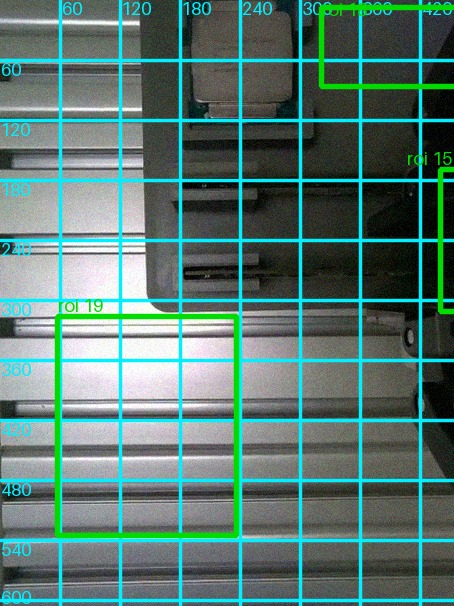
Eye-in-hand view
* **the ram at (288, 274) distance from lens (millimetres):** 168
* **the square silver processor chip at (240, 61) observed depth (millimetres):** 159
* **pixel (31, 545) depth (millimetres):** 187
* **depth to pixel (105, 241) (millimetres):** 184
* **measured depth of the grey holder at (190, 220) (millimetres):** 175
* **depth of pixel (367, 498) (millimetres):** 185
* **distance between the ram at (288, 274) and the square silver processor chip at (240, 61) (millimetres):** 91
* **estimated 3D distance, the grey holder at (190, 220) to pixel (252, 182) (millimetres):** 34
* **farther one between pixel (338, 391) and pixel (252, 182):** pixel (338, 391)
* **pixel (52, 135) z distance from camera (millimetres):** 182
